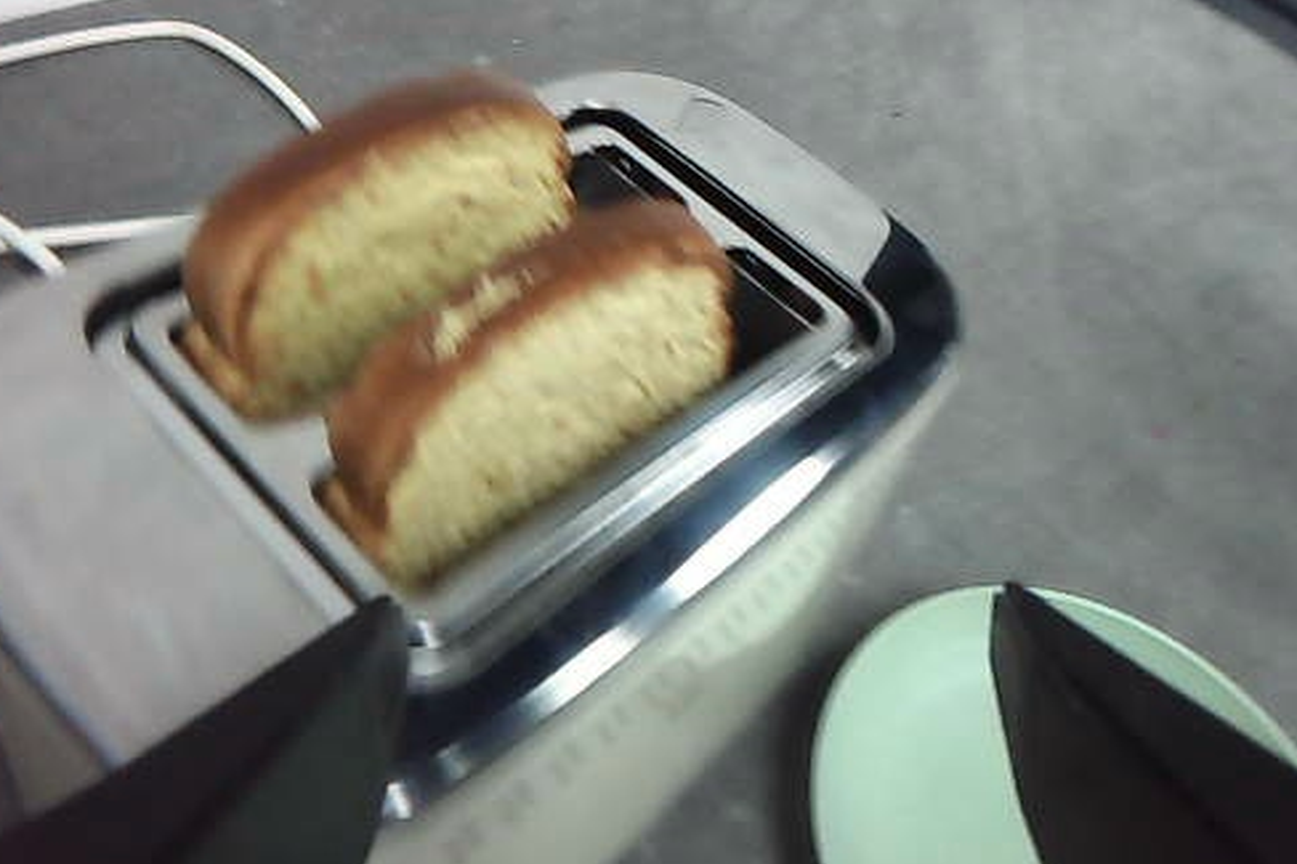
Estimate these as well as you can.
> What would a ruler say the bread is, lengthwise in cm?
10.2 cm
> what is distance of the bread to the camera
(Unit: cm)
25.7 cm
